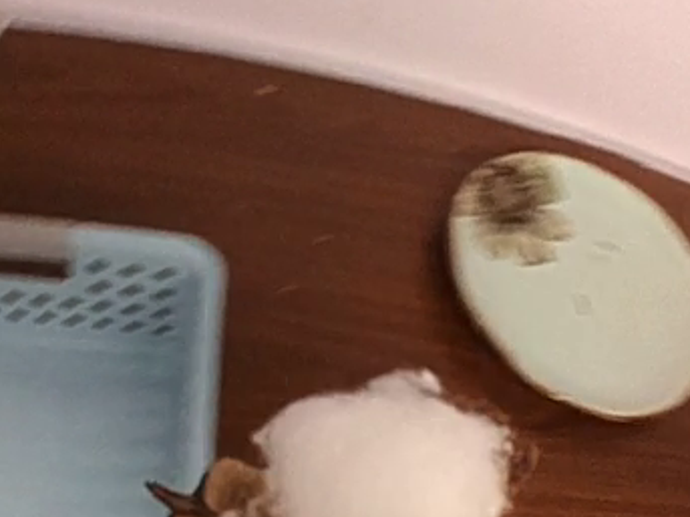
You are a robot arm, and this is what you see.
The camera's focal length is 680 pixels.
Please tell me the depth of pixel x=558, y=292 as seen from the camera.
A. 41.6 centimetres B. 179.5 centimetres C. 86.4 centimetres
A
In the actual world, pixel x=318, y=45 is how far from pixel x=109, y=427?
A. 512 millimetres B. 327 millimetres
B
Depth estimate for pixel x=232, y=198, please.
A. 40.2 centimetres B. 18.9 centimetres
A
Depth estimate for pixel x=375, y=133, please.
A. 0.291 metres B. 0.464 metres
B
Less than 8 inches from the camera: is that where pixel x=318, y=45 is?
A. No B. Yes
A
